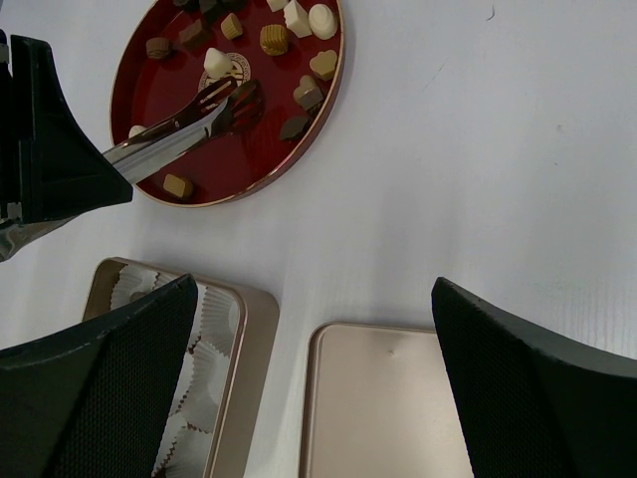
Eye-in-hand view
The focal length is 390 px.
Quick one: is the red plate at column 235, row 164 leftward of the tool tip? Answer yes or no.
yes
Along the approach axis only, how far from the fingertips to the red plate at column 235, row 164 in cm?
23.7 cm
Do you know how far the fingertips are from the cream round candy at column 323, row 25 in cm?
32.6 cm
